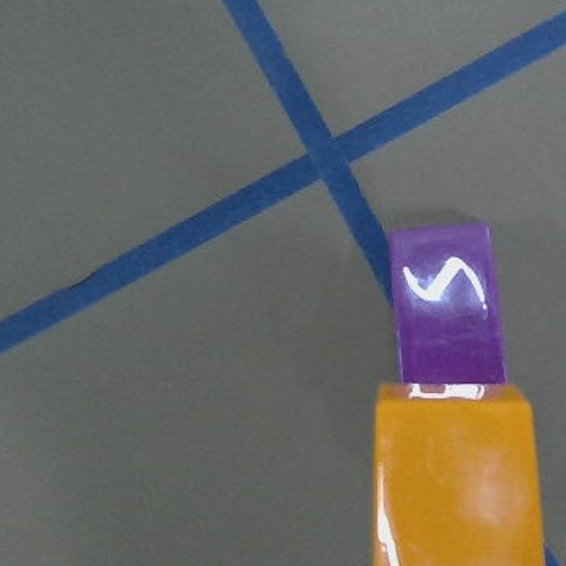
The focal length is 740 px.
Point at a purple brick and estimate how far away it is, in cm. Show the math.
Position in the image: (445, 301)
Opposite edges: (393, 311), (498, 301)
Size in pixels = sqrt((498 - 393)^2 + (311 - 301)^2) = 105 px
Actual size: about 3.1 cm
Depth = focal length * actual size / size in pixels = 740 * 3.1 / 105 = 21.8 cm
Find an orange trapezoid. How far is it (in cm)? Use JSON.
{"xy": [454, 490], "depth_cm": 14.7}
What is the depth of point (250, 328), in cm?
25.3
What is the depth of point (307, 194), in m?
0.250
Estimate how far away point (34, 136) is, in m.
0.255
